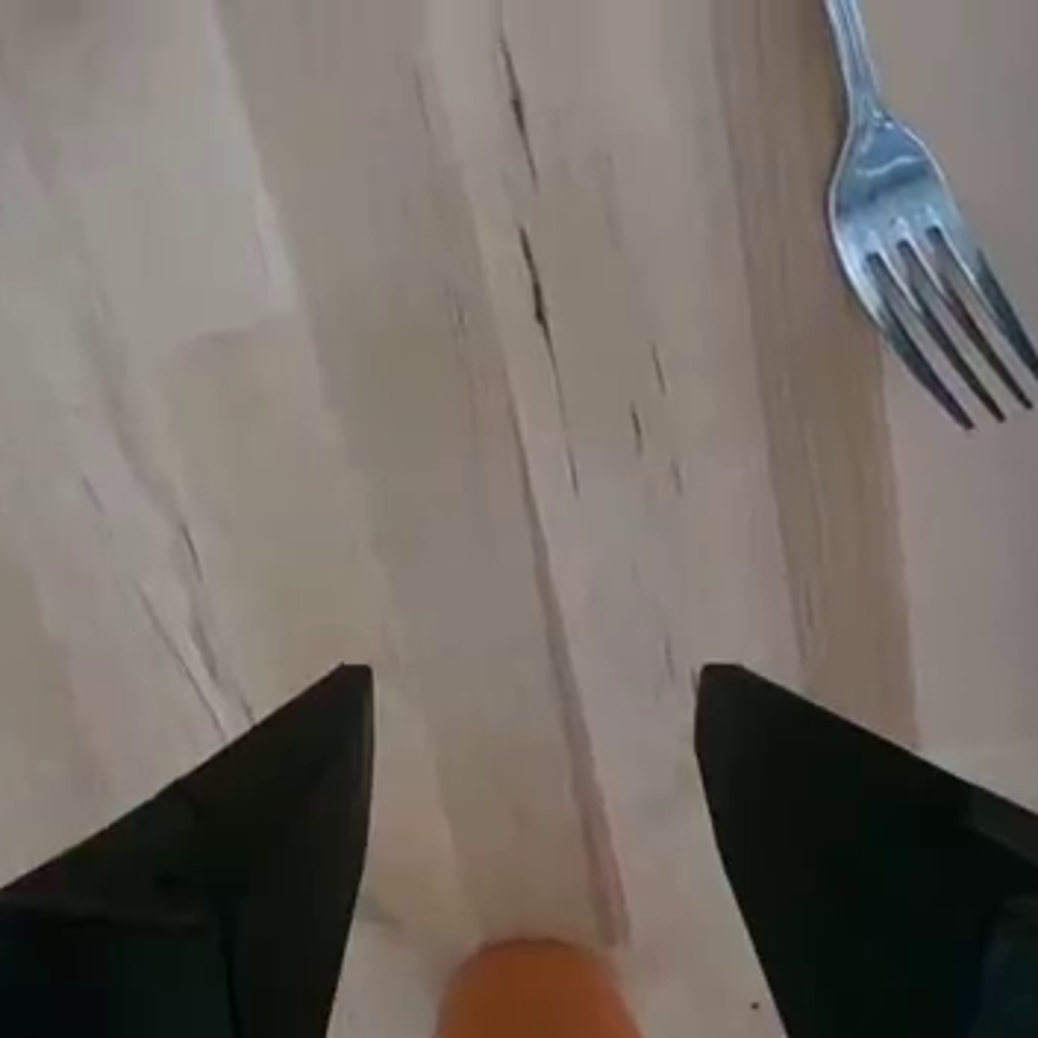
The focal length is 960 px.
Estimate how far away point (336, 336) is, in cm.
22.7
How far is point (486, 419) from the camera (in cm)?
23.3
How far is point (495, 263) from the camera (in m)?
0.222
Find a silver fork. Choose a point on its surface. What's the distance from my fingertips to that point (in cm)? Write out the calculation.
Where the fingertips would meet: at (538, 700), depth ≈ 10.9 cm
Silver fork: at (913, 254), depth ≈ 21.9 cm
Forward = object depth - fingertip depth = 21.9 - 10.9 = 11.0 cm
Right of the fingertips ≈ 9.7 cm
Down from the fingertips ≈ -8.4 cm
Total distance = √(forward² + right² + down²) = √(11.0² + 9.7² + (-8.4)²) = 16.9 cm
